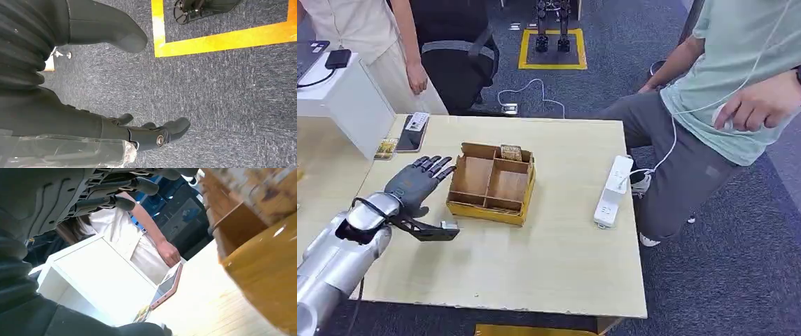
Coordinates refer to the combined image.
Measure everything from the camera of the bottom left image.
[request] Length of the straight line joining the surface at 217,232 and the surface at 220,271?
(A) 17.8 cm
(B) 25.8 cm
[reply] (A)
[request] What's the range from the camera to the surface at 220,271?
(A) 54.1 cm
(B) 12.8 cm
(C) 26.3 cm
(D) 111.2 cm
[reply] (C)
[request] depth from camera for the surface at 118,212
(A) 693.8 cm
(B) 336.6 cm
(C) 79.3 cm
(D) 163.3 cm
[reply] (C)
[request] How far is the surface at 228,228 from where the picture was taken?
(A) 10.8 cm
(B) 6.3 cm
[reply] (A)
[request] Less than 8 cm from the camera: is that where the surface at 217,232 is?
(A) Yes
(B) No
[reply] (B)
